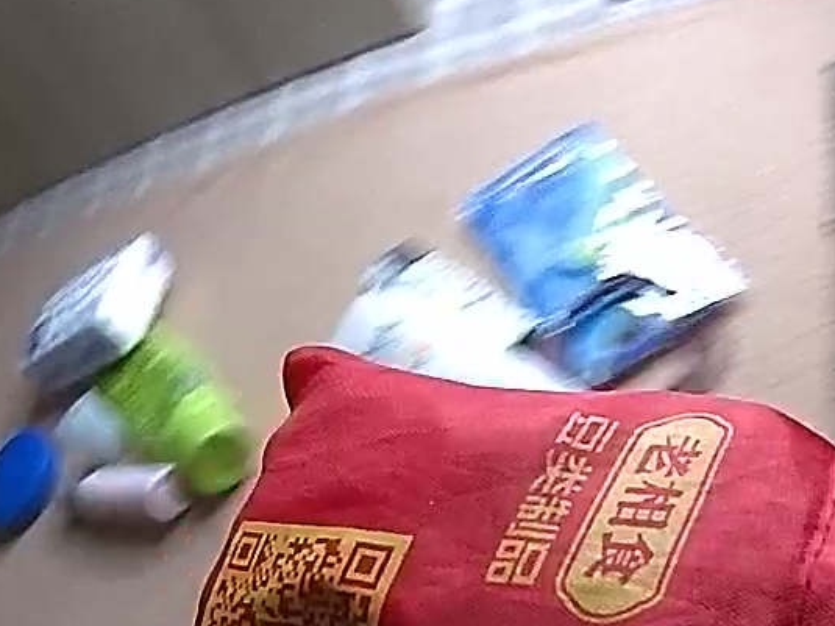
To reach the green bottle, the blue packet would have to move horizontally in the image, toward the left.
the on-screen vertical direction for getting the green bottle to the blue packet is up
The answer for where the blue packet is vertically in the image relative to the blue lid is up.
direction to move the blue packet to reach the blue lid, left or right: left
